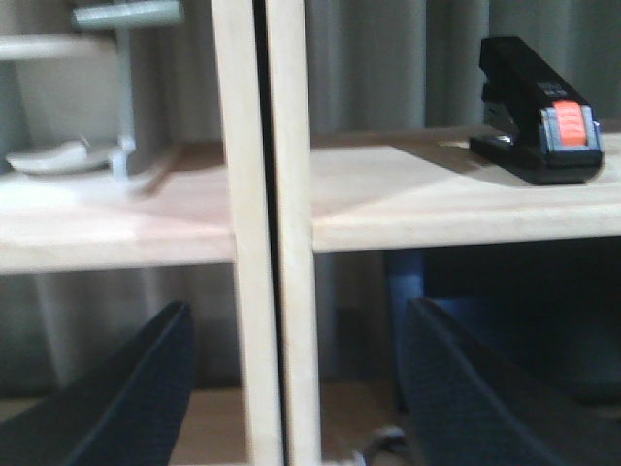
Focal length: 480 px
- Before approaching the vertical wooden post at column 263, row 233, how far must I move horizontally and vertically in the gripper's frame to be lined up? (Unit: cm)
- Left: 1.7 centimeters and down: 3.2 centimeters
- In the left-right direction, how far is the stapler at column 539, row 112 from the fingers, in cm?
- Right: 16.1 centimeters
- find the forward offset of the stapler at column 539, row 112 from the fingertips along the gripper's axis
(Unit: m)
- 0.212 meters
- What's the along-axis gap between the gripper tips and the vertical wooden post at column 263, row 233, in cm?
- 13.0 centimeters
